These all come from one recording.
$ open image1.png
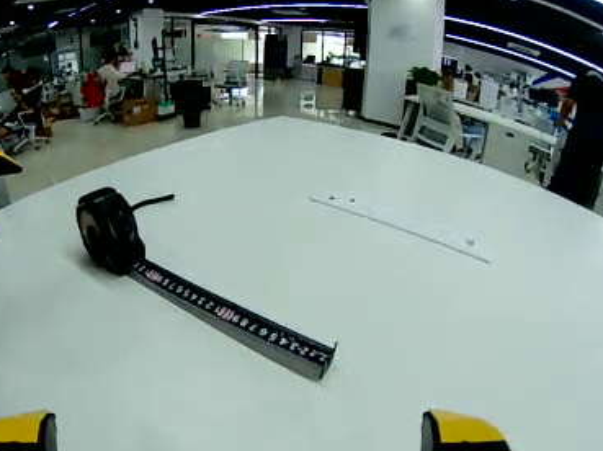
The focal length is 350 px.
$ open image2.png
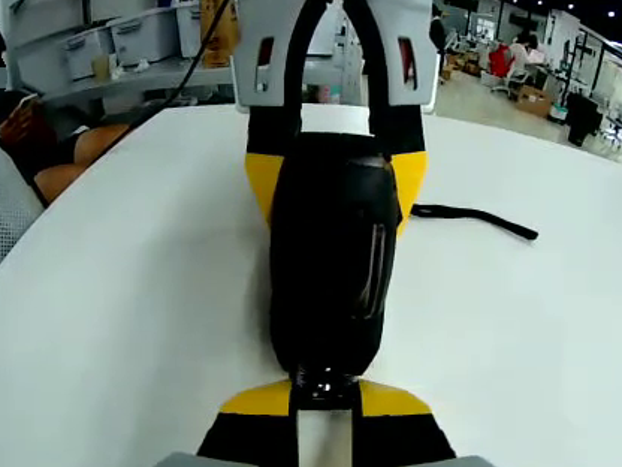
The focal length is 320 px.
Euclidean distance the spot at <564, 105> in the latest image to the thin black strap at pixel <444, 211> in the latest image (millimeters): 4759
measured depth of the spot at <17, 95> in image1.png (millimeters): 3049
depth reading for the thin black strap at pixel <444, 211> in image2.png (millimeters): 221
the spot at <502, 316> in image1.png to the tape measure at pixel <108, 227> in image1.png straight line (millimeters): 442
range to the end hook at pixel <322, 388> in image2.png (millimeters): 111
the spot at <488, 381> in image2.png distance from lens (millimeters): 124
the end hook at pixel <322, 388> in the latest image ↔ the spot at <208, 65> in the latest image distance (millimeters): 979
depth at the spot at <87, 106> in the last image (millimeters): 1318
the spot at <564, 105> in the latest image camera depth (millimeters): 3065
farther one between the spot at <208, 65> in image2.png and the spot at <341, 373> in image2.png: spot at <208, 65> in image2.png
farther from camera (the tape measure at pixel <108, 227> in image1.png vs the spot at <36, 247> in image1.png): spot at <36, 247> in image1.png
